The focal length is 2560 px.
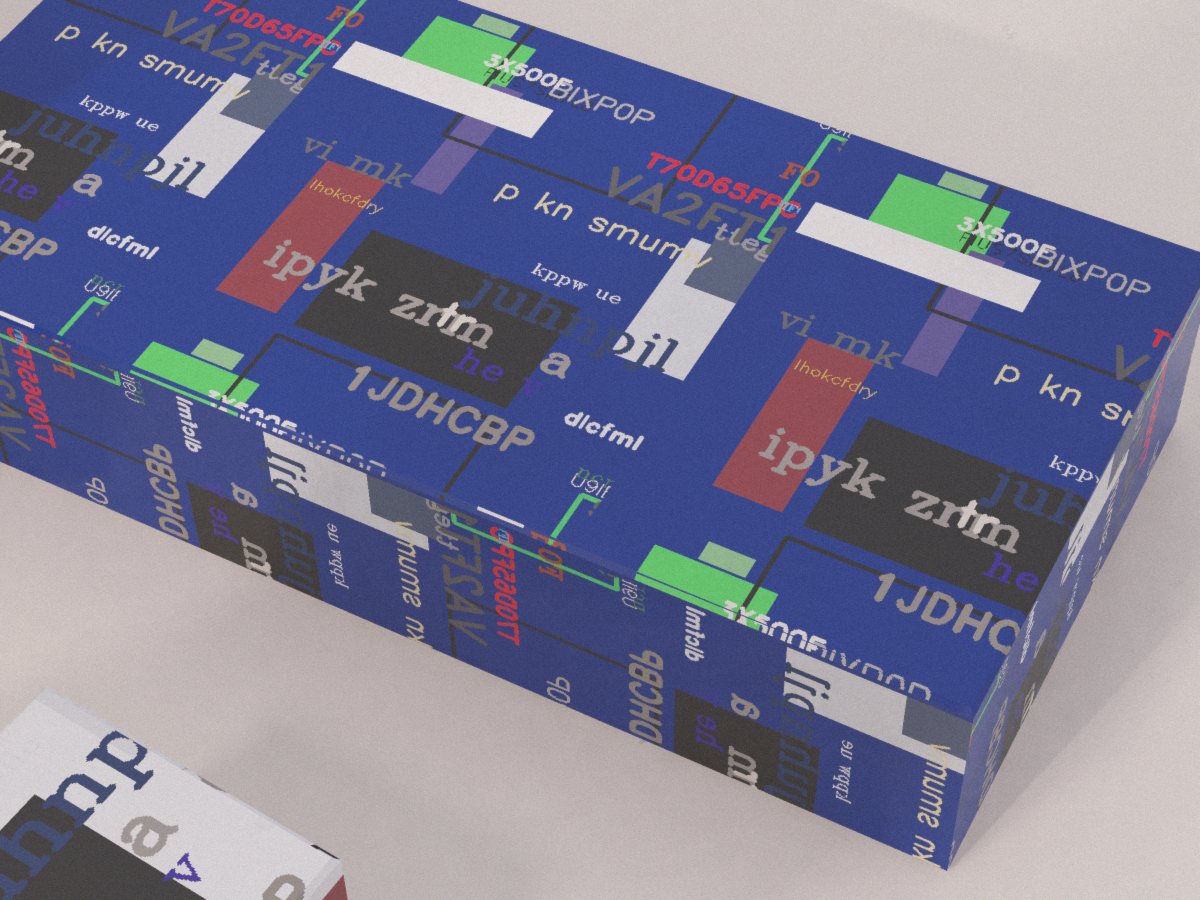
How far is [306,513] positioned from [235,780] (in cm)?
3.9

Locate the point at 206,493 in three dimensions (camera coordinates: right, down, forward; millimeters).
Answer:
(-57, 6, 372)

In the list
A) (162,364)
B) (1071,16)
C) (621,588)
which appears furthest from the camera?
(1071,16)

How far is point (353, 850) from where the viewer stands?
351mm

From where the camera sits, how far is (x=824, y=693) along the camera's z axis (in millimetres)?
331

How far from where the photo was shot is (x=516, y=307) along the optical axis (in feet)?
1.199

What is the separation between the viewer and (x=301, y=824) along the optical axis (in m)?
0.354

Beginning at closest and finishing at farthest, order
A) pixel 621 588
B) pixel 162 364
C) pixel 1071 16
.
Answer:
pixel 621 588 → pixel 162 364 → pixel 1071 16

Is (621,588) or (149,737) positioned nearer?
(621,588)

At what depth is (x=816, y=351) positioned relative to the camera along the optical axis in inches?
14.14

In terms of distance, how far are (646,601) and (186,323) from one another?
0.263 feet

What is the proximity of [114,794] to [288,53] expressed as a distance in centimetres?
13.9

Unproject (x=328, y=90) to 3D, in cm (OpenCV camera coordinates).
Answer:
(-4.2, -5.6, 39.6)

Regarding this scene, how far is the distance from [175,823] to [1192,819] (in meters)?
0.140

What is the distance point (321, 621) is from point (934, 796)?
0.096 m

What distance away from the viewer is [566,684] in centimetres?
36.1

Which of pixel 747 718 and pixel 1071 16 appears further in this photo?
pixel 1071 16

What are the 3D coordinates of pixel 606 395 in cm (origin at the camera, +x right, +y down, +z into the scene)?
(0.1, -0.8, 35.4)

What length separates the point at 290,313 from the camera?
36.5 cm

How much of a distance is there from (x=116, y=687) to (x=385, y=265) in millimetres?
72

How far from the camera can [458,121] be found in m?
0.391

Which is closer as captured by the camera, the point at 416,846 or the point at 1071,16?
the point at 416,846

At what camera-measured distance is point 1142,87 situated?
451 mm
